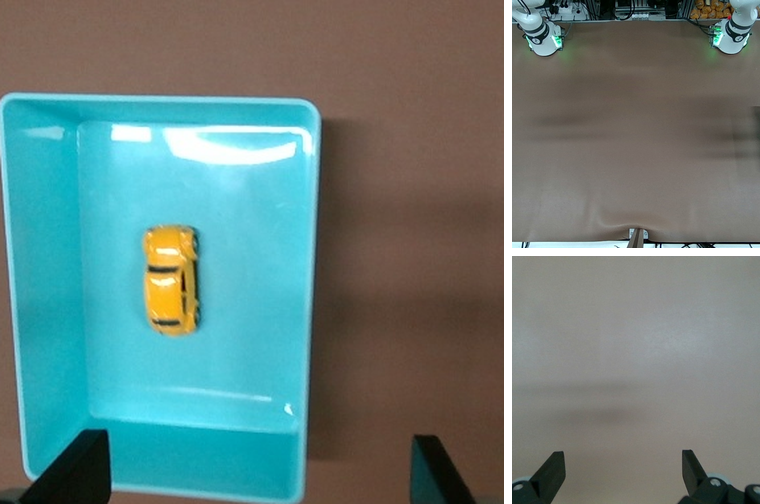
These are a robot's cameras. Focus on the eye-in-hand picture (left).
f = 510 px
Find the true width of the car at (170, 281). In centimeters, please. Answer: Around 4.7 centimeters
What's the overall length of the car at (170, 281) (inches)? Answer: Around 4.0 inches
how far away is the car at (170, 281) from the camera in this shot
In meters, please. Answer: Around 0.463 meters
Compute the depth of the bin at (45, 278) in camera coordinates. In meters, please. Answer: Around 0.447 meters
